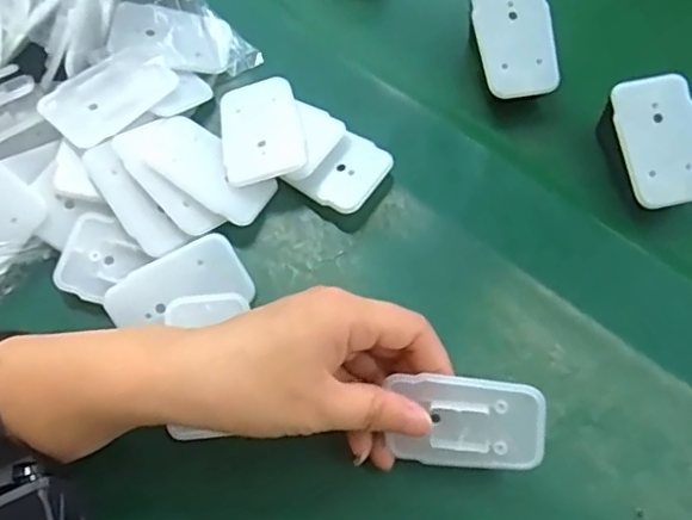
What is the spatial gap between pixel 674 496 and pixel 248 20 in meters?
0.36

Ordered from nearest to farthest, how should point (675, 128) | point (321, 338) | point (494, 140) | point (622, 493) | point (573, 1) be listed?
point (321, 338) < point (622, 493) < point (675, 128) < point (494, 140) < point (573, 1)

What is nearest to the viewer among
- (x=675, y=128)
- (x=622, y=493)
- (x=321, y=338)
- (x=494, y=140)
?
(x=321, y=338)

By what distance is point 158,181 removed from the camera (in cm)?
34.9

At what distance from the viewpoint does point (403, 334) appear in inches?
11.32

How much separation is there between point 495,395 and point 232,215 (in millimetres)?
163

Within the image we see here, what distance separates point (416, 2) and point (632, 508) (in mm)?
318

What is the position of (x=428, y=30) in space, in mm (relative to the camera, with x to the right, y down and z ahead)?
(53, -146, 423)

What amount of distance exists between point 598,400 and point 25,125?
33.2 centimetres

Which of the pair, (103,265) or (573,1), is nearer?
(103,265)

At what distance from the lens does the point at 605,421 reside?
1.084 ft

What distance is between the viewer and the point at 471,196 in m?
0.38

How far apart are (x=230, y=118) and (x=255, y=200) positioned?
0.179 feet

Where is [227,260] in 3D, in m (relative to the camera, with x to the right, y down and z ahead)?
(-0.062, 0.000, 0.348)

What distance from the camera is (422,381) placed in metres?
0.29

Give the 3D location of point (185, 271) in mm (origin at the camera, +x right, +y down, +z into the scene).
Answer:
(-82, 6, 343)

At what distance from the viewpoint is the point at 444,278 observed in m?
0.36

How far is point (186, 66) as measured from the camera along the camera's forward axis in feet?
1.27

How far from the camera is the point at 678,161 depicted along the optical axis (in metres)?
0.35

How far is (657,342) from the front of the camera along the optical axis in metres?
0.34

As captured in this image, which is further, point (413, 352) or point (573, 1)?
point (573, 1)

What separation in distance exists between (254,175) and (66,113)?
0.356 feet

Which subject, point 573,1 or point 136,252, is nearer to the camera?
point 136,252
